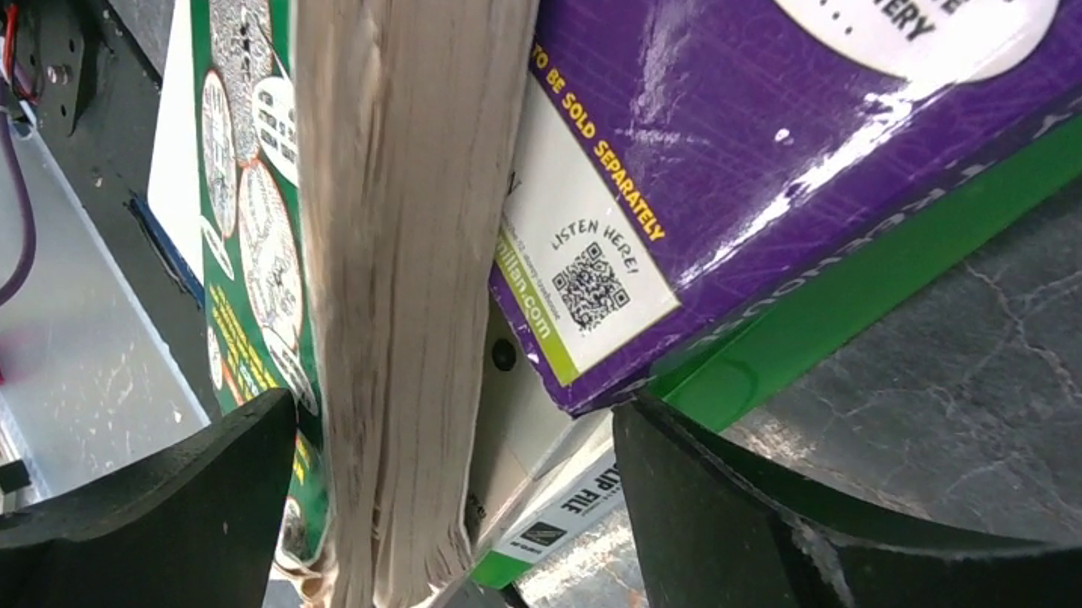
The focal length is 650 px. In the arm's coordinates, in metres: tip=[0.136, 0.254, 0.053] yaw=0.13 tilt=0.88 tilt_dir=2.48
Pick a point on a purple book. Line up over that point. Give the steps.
Purple book: pixel (771, 100)
Where the gripper would land: (453, 398)
Offset right in the image ≈ 0.063 m
Offset up in the image ≈ 0.063 m
Image right, in the arm's axes = (cos(yaw), sin(yaw)) = (cos(0.13), sin(0.13)) = (0.992, 0.130)
Image up, in the arm's axes = (-sin(yaw), cos(yaw)) = (-0.130, 0.992)
Move = offset right × image right + offset up × image up = 0.063 × (0.992, 0.130) + 0.063 × (-0.130, 0.992) = (0.054, 0.071) m
New position = tip + move = (0.136, 0.254) + (0.054, 0.071) = (0.190, 0.325) m
Length of the move = √(0.054² + 0.071²) = 0.089 m
Lined up before moving (within 0.02 m)? 0.089 ≥ 0.02, so no
